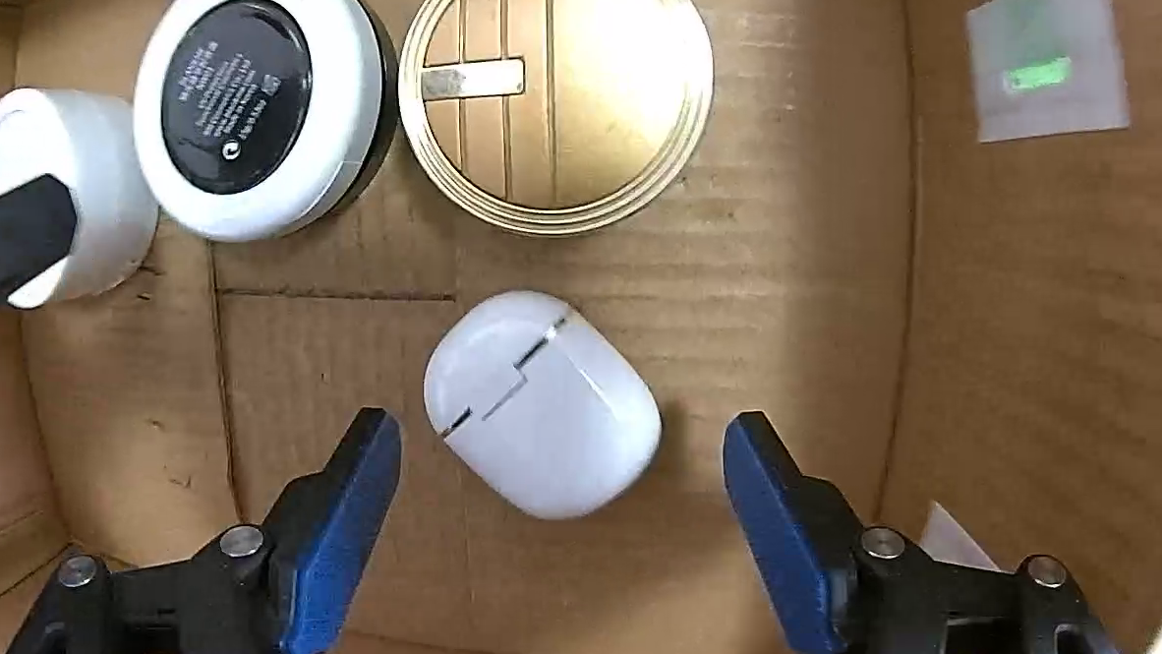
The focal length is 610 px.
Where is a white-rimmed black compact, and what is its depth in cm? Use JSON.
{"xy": [261, 97], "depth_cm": 12.5}
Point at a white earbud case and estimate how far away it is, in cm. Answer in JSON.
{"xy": [541, 407], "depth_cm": 12.8}
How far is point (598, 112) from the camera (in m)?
0.11
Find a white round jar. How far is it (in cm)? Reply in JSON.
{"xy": [83, 192], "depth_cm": 12.6}
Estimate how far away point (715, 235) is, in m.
0.14
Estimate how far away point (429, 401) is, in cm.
13.6
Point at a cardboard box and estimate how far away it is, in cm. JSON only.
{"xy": [1057, 284], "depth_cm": 8.0}
